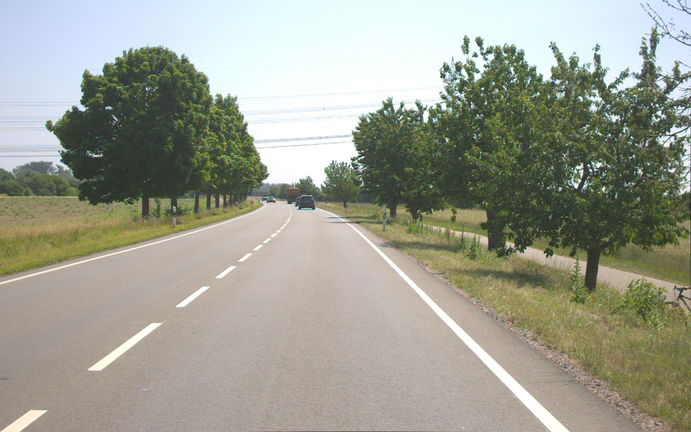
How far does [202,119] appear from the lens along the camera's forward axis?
66426mm

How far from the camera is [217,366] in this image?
35.9ft

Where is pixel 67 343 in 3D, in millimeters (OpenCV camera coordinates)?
(-2820, 1336, 12596)

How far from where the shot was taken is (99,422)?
326 inches

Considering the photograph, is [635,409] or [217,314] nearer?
[635,409]

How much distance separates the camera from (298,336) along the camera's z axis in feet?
43.8

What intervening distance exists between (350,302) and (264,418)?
9.24m

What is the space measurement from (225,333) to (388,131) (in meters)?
62.1

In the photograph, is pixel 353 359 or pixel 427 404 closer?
pixel 427 404

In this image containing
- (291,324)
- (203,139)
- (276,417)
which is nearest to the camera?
(276,417)

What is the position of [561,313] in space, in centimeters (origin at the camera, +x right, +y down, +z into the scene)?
(303, 140, 1709)

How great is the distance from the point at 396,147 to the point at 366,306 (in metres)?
58.3

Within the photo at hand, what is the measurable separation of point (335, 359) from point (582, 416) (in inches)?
133

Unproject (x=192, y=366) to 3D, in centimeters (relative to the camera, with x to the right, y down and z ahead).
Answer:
(-135, 137, 1104)

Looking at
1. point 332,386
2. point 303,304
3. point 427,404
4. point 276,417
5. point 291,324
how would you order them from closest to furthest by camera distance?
point 276,417
point 427,404
point 332,386
point 291,324
point 303,304

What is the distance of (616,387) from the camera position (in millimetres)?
10323

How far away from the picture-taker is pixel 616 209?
2485 cm

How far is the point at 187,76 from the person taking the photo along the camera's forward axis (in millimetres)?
66052

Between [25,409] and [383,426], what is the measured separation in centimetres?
256

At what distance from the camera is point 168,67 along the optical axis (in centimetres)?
6743

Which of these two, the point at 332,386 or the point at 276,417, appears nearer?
the point at 276,417

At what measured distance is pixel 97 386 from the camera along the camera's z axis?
9852 mm

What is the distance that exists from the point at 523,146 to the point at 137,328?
13065 mm
